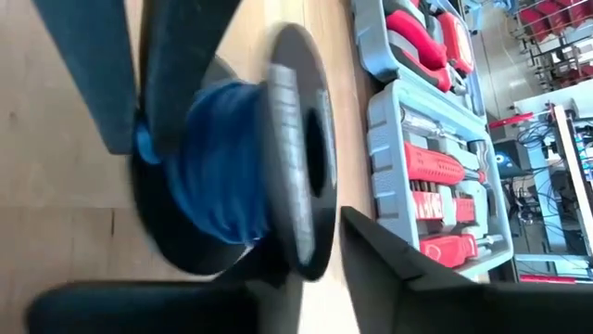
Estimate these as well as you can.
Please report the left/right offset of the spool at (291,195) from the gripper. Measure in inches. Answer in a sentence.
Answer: Lining my fingers up with the spool at (291,195) takes a sideways move of 0.5 in left.
